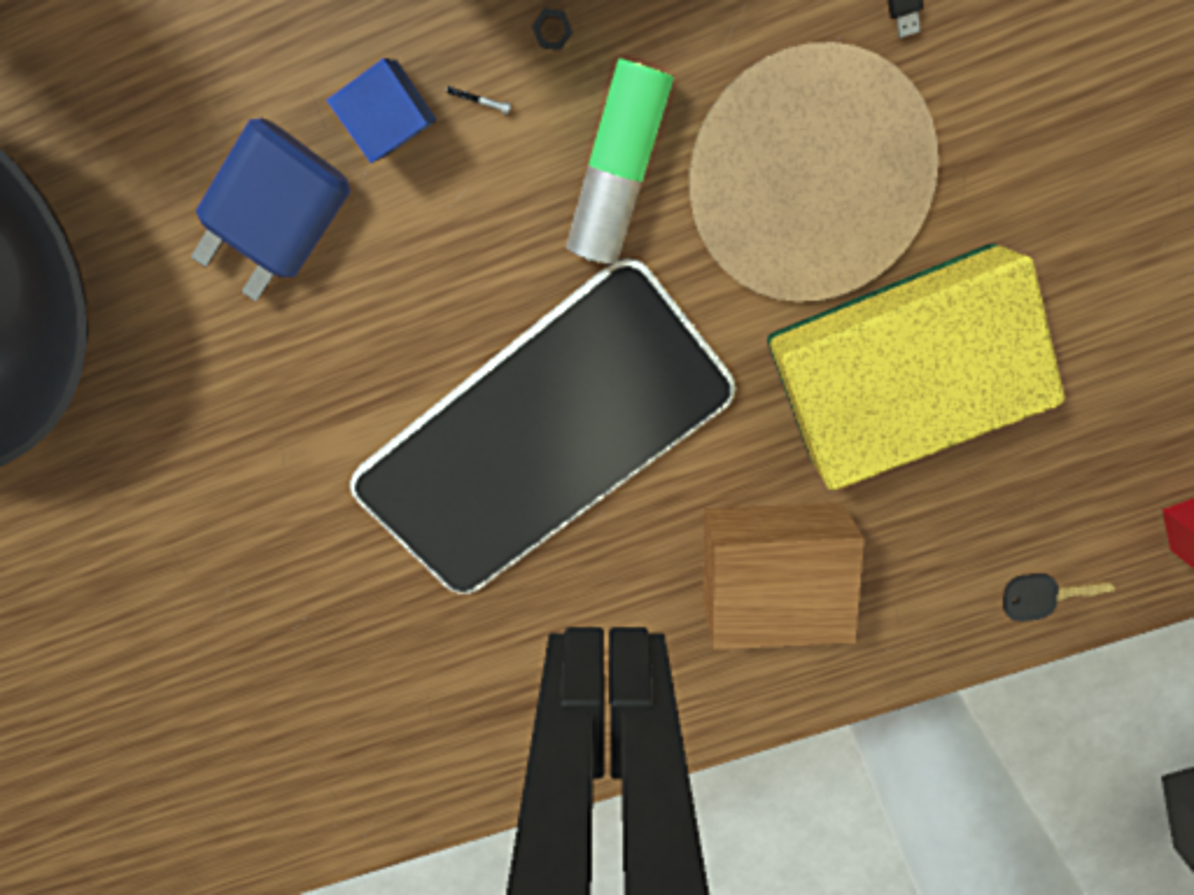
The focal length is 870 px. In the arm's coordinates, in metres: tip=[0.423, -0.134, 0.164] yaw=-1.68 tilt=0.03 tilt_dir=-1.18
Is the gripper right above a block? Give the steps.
Block: at (381, 110)
Going straight down, the gripper lands at: (589, 313)
Error right in the image ≈ -0.072 m
Error up in the image ≈ 0.078 m
Image right, in the arm's axes = (cos(yaw), sin(yaw)) = (cos(-1.68), sin(-1.68)) = (-0.109, -0.994)
Image up, in the arm's axes = (-sin(yaw), cos(yaw)) = (0.994, -0.109)
Move = error right × image right + error up × image up = -0.072 × (-0.109, -0.994) + 0.078 × (0.994, -0.109) = (0.085, 0.063) m
Goal = tip + move = (0.423, -0.134) + (0.085, 0.063) = (0.508, -0.071) m
Distance to move = √(0.085² + 0.063²) = 0.106 m
Lined up (within 0.02 m)? 0.106 ≥ 0.02, so no
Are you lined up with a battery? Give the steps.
Battery: at (619, 161)
Going straight down, the gripper lands at: (589, 313)
Error right in the image ≈ 0.012 m
Error up in the image ≈ 0.059 m
Image right, in the arm's axes = (cos(yaw), sin(yaw)) = (cos(-1.68), sin(-1.68)) = (-0.109, -0.994)
Image up, in the arm's axes = (-sin(yaw), cos(yaw)) = (0.994, -0.109)
Move = error right × image right + error up × image up = 0.012 × (-0.109, -0.994) + 0.059 × (0.994, -0.109) = (0.057, -0.018) m
Goal = tip + move = (0.423, -0.134) + (0.057, -0.018) = (0.480, -0.152) m
Distance to move = √(0.057² + (-0.018)²) = 0.060 m
Lined up (within 0.02 m)? 0.060 ≥ 0.02, so no
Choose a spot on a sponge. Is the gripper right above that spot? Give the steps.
Sponge: at (919, 364)
Going straight down, the gripper lands at: (589, 313)
Error right in the image ≈ 0.128 m
Error up in the image ≈ -0.016 m
Image right, in the arm's axes = (cos(yaw), sin(yaw)) = (cos(-1.68), sin(-1.68)) = (-0.109, -0.994)
Image up, in the arm's axes = (-sin(yaw), cos(yaw)) = (0.994, -0.109)
Move = error right × image right + error up × image up = 0.128 × (-0.109, -0.994) + (-0.016) × (0.994, -0.109) = (-0.030, -0.125) m
Goal = tip + move = (0.423, -0.134) + (-0.030, -0.125) = (0.393, -0.259) m
Distance to move = √((-0.030)² + (-0.125)²) = 0.129 m
Lined up (within 0.02 m)? 0.129 ≥ 0.02, so no
